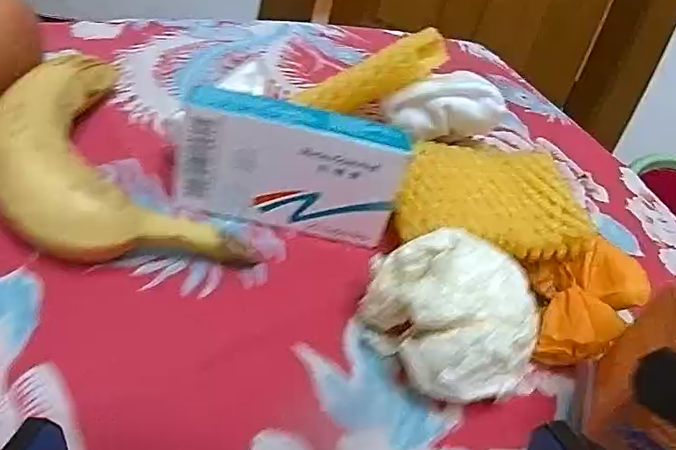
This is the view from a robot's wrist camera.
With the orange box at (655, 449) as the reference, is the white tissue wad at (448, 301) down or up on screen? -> up
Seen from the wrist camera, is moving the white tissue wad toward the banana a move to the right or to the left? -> left
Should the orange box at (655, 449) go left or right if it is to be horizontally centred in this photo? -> left
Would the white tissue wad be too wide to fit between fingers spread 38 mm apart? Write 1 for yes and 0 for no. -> 1
